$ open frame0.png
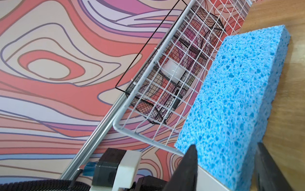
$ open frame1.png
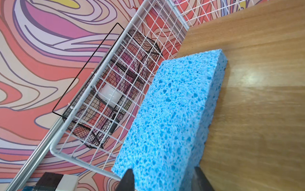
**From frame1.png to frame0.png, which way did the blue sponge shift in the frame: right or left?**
right

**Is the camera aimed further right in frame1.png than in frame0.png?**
yes

